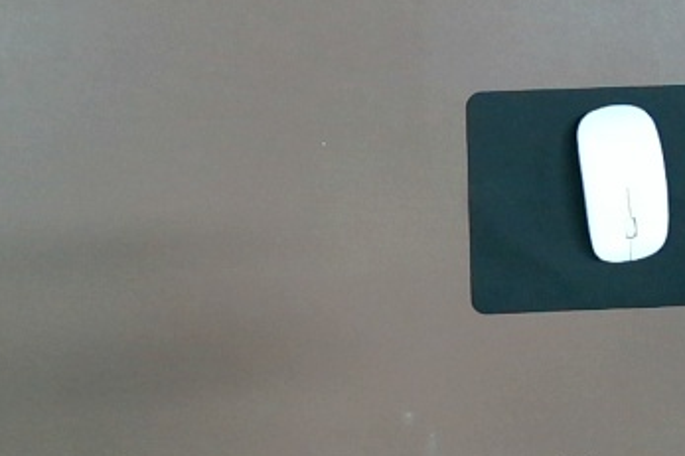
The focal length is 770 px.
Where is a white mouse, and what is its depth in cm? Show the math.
Pixel: (618, 137)
Opposite edges: (614, 105), (635, 259)
Apparent size = √((635 - 614)² + (259 - 105)²) = 155 px
True size ≈ 11.1 cm
Distance = focal length · true size / apparent size = 770 · 11.1 / 155 = 55.1 cm
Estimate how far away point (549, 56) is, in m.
0.545
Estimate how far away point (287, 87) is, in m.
0.544
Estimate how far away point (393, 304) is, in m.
0.565
